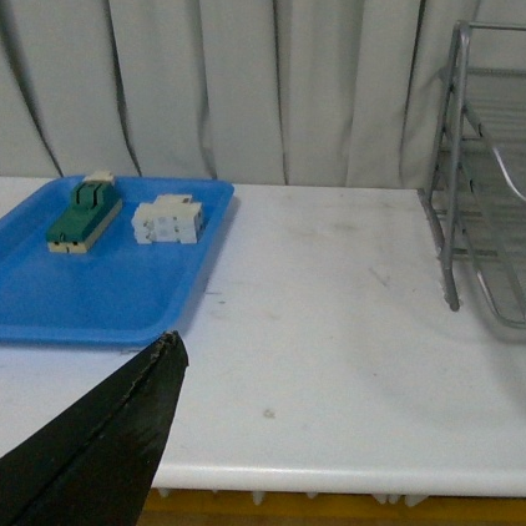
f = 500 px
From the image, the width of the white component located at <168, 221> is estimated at 0.086 meters.
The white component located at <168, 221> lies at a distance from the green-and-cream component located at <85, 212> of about 0.118 meters.
